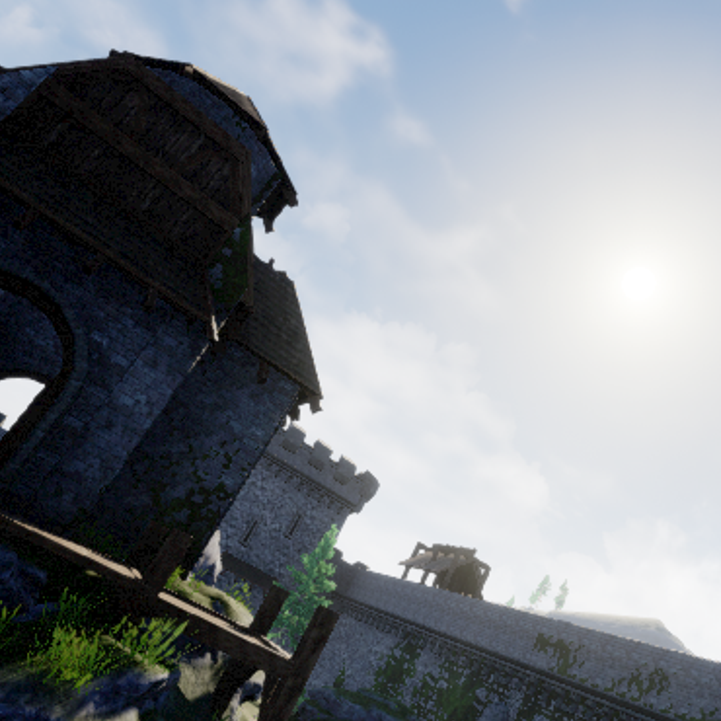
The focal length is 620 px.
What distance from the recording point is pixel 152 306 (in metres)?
12.7

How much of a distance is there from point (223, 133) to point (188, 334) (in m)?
4.80

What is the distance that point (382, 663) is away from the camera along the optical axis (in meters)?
42.2

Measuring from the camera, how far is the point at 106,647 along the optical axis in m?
8.87

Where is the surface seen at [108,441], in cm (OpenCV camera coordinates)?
(-484, 163, 1289)

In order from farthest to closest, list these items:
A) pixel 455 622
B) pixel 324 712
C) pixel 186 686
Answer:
1. pixel 455 622
2. pixel 324 712
3. pixel 186 686

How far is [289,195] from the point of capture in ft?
68.4

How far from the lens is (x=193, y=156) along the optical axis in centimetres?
1473

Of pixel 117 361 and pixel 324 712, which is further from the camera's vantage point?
pixel 324 712

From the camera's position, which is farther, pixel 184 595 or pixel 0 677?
pixel 184 595

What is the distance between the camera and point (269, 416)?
17.4m

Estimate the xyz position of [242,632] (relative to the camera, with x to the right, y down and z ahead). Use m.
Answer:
(-2.36, 5.65, 13.01)

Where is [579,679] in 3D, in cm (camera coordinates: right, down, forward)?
(1013, 1471, 2692)

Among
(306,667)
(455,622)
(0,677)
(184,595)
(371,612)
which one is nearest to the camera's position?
(0,677)

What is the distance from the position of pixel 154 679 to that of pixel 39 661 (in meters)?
1.48

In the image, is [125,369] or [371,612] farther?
[371,612]

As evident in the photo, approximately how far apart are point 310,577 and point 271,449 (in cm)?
1208

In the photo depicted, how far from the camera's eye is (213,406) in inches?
663

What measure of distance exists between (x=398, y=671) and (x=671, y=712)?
69.7 feet

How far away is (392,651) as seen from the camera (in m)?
42.0

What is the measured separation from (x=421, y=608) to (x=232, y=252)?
3361 centimetres

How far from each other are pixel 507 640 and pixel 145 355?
27.4 meters

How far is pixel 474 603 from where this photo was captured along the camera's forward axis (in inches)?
1448
